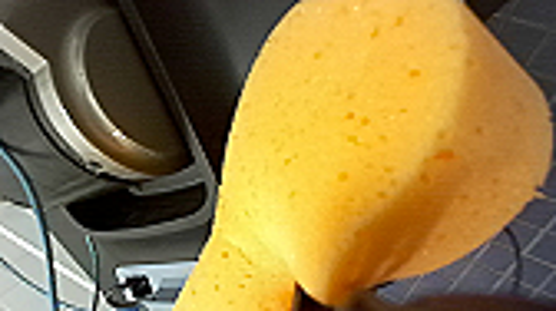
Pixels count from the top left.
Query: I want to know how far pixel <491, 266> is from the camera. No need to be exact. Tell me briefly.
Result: Roughly 522 millimetres from the viewpoint.
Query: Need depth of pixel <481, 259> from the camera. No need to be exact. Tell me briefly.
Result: Somewhere near 524 millimetres.
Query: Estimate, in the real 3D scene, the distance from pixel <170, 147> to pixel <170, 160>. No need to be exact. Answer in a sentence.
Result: My estimate is 9 millimetres.
